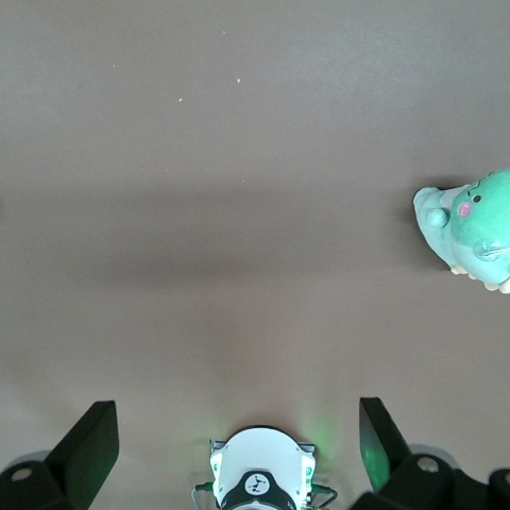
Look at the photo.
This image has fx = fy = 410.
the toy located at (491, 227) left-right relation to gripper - Right.
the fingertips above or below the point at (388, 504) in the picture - Above.
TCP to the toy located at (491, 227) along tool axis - 26.0 centimeters.
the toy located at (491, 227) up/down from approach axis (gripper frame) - 5.9 centimeters up.
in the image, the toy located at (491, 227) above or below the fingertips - Above.
